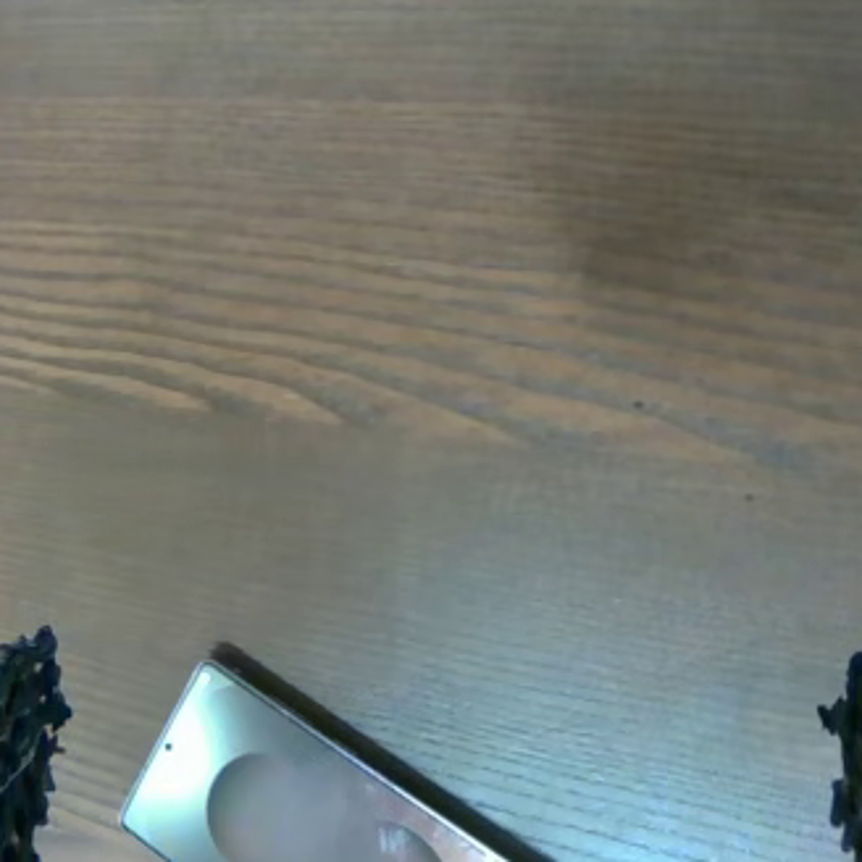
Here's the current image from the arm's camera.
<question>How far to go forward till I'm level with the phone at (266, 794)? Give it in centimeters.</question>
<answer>15.8cm</answer>
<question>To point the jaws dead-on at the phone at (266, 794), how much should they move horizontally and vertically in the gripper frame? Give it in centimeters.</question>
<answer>left: 7.6cm, down: 21.1cm</answer>
